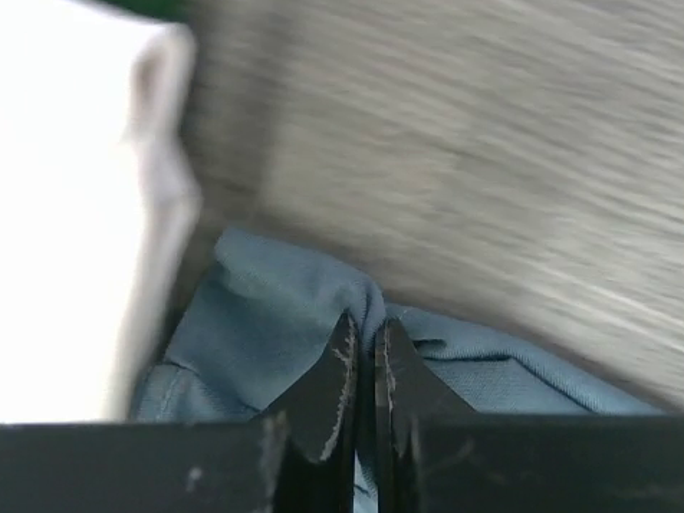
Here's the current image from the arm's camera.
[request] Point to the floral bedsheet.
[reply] no floral bedsheet visible
[request] How far off is pixel x=201, y=94 from whoever took this picture, in inches? Number only.
[reply] 5.7
[request] Give a pixel on the blue-grey t-shirt, and its distance along the optical axis in inches.
[reply] x=270, y=329, 6.2 inches
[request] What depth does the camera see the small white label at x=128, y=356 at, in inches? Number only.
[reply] not visible
